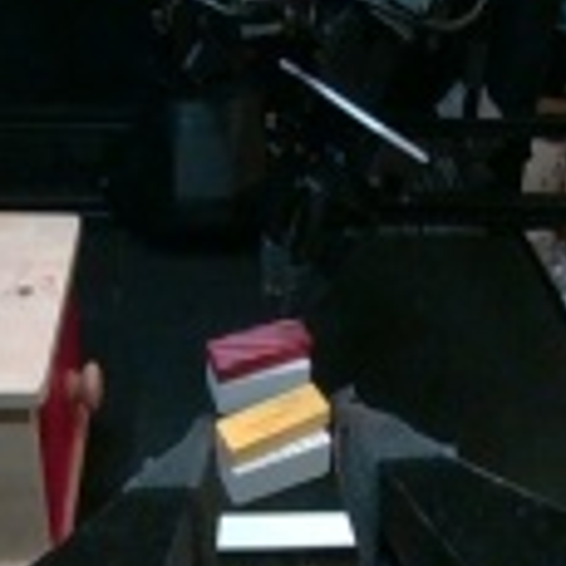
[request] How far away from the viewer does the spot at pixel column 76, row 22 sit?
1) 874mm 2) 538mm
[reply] 1)
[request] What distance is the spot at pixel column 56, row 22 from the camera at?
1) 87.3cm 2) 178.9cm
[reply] 1)
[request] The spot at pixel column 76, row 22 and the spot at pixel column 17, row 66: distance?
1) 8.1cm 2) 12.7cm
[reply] 1)
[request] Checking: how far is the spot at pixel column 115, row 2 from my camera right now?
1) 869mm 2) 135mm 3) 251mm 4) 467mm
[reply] 1)
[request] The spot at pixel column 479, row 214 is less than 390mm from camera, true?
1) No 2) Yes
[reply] 1)
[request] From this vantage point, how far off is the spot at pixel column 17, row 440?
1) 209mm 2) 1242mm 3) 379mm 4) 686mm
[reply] 3)
